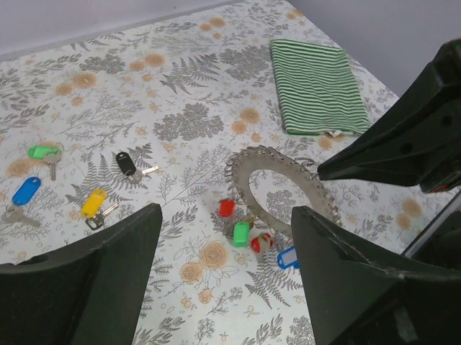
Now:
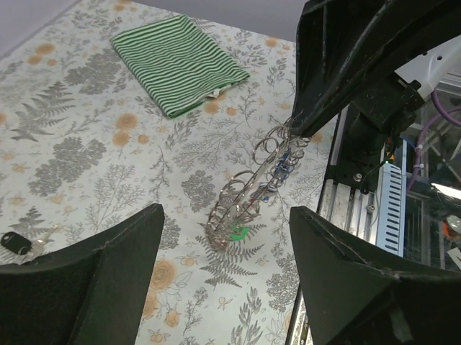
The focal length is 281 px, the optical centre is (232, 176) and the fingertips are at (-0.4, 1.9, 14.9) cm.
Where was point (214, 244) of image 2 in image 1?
[268, 258]
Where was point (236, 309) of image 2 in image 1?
[258, 324]
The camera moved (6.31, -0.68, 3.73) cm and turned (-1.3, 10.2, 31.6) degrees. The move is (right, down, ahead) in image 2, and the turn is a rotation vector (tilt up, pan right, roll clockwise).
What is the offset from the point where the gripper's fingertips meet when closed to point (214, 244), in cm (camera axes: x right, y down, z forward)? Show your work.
Match in image 1: (268, 258)
Lens distortion: small
Corrected for the turn = (268, 258) rotated by (1.3, -10.2, -31.6) degrees = (255, 233)
Disparity in x = 255 - 214 = 41 px
Pixels from centre = 255 - 232 = 23 px
Depth = (focal length * move right - pixels from centre * move ahead) / disparity = (281 * 6.31 - 23 * 3.73) / 41 = (1773.11 - 85.79) / 41 = 1687.32 / 41 = 41.2 cm
Right of the camera = (x - centre x) * depth / focal length = (214 - 232) * 41.2 / 281 = -2.6 cm
Down from the camera = (y - centre y) * depth / focal length = (244 - 176) * 41.2 / 281 = 10.0 cm
Offset = (right, down, depth) - fingertips = (-2.6, 10.0, 41.2) - (-0.4, 1.9, 14.9) = (-2.2, 8.1, 26.3) cm
Between the fingers? no
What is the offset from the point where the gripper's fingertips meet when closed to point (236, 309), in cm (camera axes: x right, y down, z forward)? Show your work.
Match in image 1: (258, 324)
Lens distortion: small
Corrected for the turn = (258, 324) rotated by (1.3, -10.2, -31.6) degrees = (280, 292)
Disparity in x = 280 - 236 = 44 px
Pixels from centre = 280 - 232 = 48 px
Depth = (focal length * move right - pixels from centre * move ahead) / disparity = (281 * 6.31 - 48 * 3.73) / 44 = (1773.11 - 179.04) / 44 = 1594.07 / 44 = 36.2 cm
Right of the camera: about 0.6 cm
Down from the camera: about 17.3 cm
Offset = (right, down, depth) - fingertips = (0.6, 17.3, 36.2) - (-0.4, 1.9, 14.9) = (1.0, 15.4, 21.3) cm
Between the fingers? no
